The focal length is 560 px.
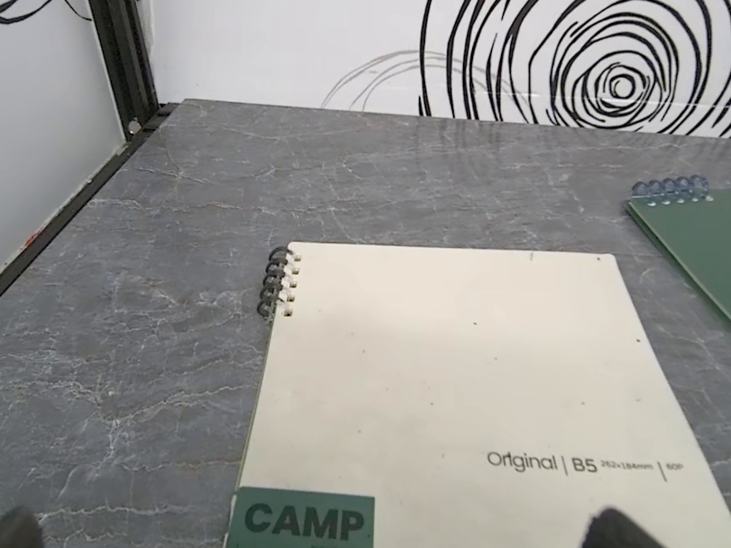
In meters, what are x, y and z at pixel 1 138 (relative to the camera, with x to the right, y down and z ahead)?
(-0.266, -0.092, 0.376)

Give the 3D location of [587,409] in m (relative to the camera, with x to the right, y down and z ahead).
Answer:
(0.094, 0.053, 0.258)

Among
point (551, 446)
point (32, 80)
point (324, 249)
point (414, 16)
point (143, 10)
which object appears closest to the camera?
point (551, 446)

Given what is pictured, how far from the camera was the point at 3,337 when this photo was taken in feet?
0.937

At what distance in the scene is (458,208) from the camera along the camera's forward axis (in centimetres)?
37.2

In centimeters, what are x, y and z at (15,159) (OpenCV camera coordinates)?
(-26.5, -8.1, 39.2)

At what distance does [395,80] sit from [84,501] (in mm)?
392

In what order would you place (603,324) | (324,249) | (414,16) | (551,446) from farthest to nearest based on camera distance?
(414,16) > (324,249) > (603,324) > (551,446)

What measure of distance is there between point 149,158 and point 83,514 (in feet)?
0.870

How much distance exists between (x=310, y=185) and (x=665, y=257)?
0.222m

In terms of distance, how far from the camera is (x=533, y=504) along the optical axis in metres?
0.229

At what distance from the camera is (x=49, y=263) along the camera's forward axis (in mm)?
328

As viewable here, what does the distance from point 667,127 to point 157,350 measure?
44.0 cm

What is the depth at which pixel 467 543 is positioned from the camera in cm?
21.7

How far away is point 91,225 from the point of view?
0.356 meters

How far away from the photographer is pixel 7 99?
375 millimetres

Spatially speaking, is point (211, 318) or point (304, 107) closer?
point (211, 318)

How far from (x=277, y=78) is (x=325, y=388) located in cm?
34.0

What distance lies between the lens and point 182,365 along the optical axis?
277 millimetres

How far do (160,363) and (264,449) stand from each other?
7.5 cm

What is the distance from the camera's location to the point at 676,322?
0.303 meters

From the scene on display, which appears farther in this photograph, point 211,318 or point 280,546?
point 211,318

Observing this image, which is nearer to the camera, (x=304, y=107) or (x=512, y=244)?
(x=512, y=244)
